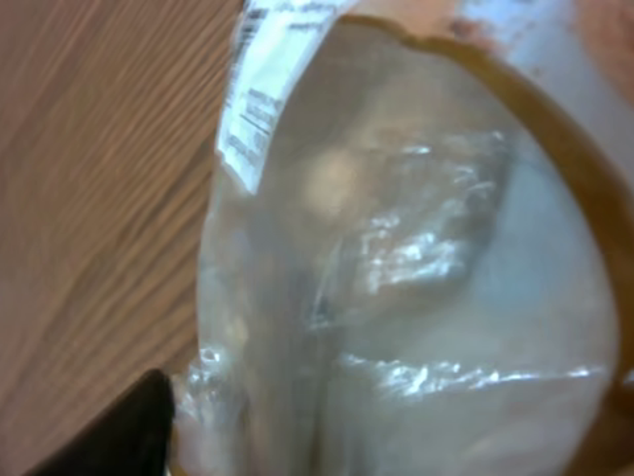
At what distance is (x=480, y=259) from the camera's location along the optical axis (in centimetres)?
11.4

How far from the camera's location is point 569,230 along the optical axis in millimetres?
104

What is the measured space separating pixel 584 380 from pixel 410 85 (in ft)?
0.277

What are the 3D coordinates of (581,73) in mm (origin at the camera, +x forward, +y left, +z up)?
(98, -58, 36)

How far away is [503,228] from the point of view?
0.111m

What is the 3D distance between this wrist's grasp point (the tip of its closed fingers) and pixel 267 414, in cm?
6.5

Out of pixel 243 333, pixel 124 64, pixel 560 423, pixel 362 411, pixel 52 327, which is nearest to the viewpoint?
pixel 560 423

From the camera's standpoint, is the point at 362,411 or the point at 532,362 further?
the point at 362,411

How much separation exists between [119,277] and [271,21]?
0.131 m

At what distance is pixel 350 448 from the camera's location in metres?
0.138

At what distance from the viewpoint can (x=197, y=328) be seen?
0.171 meters

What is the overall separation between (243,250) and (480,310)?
0.079 meters

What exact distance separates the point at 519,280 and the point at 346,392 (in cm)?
6.2

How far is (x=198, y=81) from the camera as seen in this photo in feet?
0.520

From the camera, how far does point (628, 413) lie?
102 millimetres

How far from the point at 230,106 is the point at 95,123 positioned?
8.5 centimetres

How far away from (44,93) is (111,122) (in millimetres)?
62

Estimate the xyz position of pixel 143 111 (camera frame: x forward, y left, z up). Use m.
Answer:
(0.175, 0.074, 0.054)

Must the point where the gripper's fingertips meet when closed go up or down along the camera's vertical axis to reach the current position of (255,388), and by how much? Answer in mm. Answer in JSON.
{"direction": "down", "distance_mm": 20}

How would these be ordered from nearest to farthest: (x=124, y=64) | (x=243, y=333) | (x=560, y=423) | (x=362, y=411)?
(x=560, y=423) < (x=362, y=411) < (x=243, y=333) < (x=124, y=64)

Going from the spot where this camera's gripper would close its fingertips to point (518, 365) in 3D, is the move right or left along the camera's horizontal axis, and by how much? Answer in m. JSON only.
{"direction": "right", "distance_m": 0.058}

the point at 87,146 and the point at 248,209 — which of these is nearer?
the point at 248,209

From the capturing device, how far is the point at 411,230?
4.80 inches

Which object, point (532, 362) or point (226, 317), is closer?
point (532, 362)

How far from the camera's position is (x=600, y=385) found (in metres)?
0.103

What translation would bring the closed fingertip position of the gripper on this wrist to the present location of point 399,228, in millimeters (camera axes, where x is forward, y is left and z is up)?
(29, -31, 37)

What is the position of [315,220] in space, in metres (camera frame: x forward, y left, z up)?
(0.137, 0.001, 0.006)
